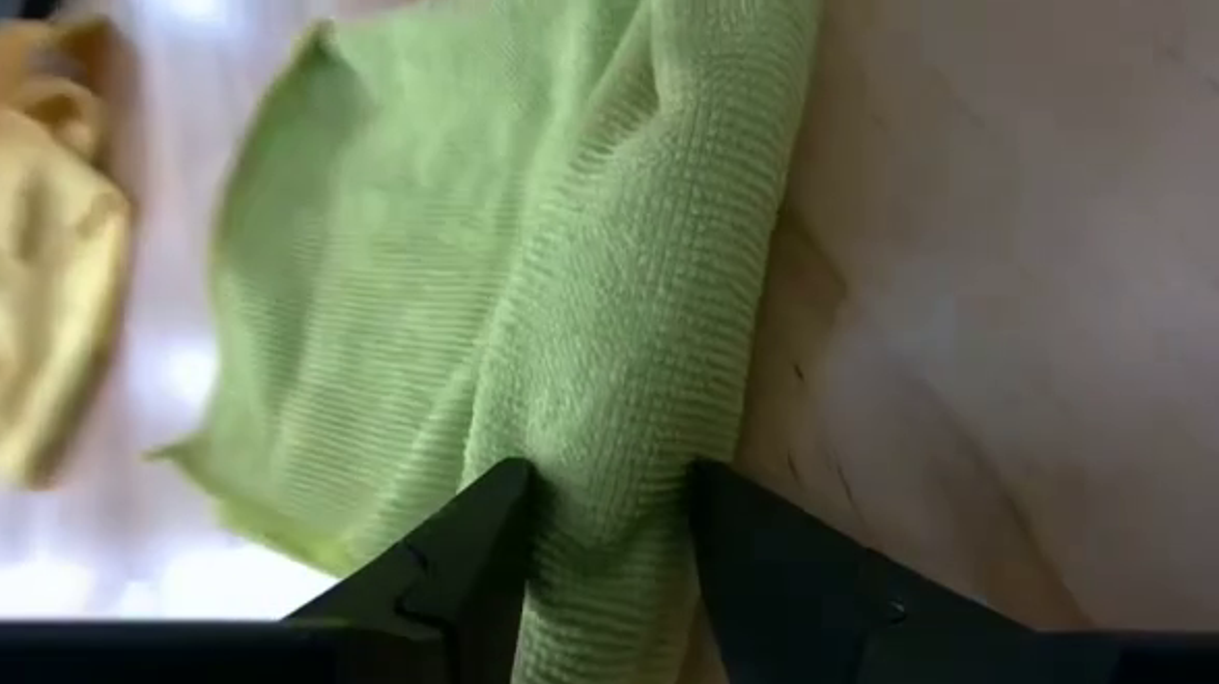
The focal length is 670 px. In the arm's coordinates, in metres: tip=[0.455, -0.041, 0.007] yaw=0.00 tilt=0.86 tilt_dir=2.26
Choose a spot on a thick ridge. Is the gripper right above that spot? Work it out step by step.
Thick ridge: at (660, 268)
Spot straight below the gripper: (623, 494)
Error right in the picture ≈ 0.012 m
Error up in the picture ≈ 0.034 m
Picture right, in the arm's axes = (cos(yaw), sin(yaw)) = (cos(0.00), sin(0.00)) = (1.000, 0.000)
Picture up, in the arm's axes = (-sin(yaw), cos(yaw)) = (0.000, 1.000)
Move = error right * picture right + error up * picture up = 0.012 * (1.000, 0.000) + 0.034 * (0.000, 1.000) = (0.012, 0.034) m
Goal = tip + move = (0.455, -0.041) + (0.012, 0.034) = (0.467, -0.007) m
Length of the move = sqrt(0.012^2 + 0.034^2) = 0.036 m
Lined up (within 0.02 m)? 0.036 >= 0.02, so no
